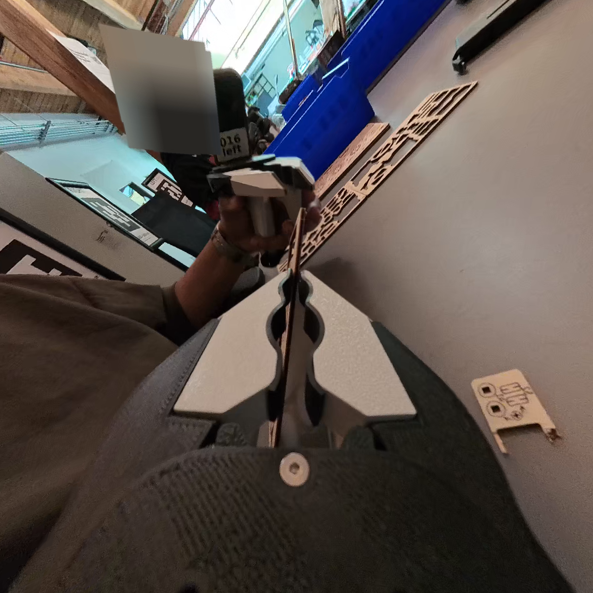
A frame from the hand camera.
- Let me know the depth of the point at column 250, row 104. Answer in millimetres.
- approx. 4863 mm
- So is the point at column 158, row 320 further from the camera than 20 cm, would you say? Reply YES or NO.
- YES
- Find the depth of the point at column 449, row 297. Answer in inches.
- approx. 6.7 in
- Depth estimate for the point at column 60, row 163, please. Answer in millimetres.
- approx. 3413 mm
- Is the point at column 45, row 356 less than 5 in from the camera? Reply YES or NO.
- NO
